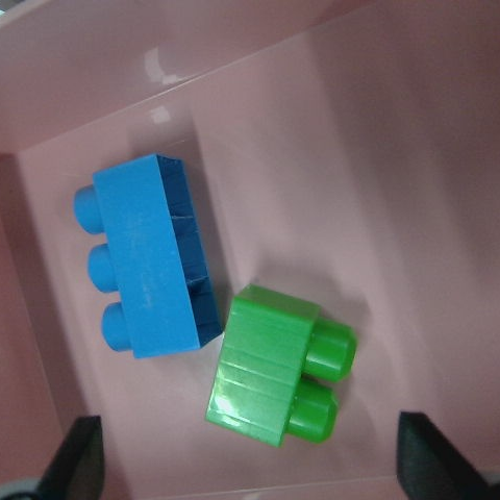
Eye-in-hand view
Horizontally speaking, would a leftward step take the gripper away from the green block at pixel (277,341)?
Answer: Yes.
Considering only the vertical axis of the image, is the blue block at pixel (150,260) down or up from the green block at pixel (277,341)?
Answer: up
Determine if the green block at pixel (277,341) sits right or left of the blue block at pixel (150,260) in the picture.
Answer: right
